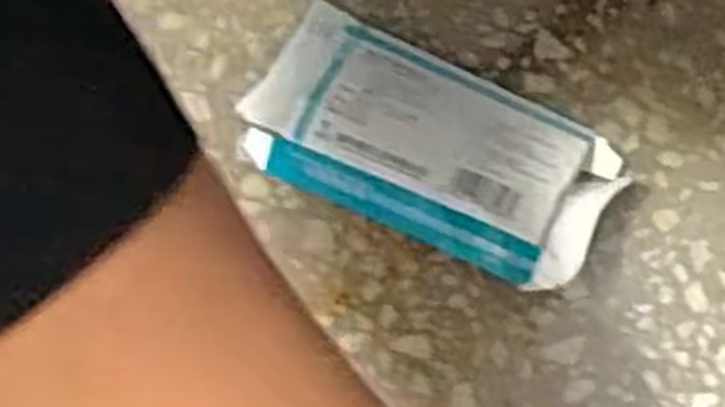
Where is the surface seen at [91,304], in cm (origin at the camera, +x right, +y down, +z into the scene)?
(-5.1, 1.9, 22.6)

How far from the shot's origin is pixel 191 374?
0.232m

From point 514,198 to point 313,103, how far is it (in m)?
0.090

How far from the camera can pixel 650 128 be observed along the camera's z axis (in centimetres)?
48.1

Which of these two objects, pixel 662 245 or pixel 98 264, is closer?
pixel 98 264

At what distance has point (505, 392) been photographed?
1.442 feet

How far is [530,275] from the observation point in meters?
0.441

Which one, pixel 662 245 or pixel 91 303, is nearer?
pixel 91 303

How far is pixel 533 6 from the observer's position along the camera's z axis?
507mm

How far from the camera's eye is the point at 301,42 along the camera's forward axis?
1.615 feet

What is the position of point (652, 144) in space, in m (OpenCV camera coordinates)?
(0.121, -0.025, 0.479)

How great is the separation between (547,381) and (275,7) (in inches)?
7.91

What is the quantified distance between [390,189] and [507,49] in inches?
3.54

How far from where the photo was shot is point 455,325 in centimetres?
45.3

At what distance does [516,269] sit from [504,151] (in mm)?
49

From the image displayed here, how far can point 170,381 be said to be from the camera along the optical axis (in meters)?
0.230

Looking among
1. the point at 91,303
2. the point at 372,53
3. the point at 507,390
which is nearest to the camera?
the point at 91,303

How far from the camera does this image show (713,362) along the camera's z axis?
1.455 ft

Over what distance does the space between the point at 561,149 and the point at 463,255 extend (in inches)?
2.36

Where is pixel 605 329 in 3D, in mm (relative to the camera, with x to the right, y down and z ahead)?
(95, 49, 451)

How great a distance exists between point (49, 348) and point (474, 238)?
24.4cm

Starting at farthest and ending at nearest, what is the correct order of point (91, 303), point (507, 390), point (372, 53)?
point (372, 53) → point (507, 390) → point (91, 303)
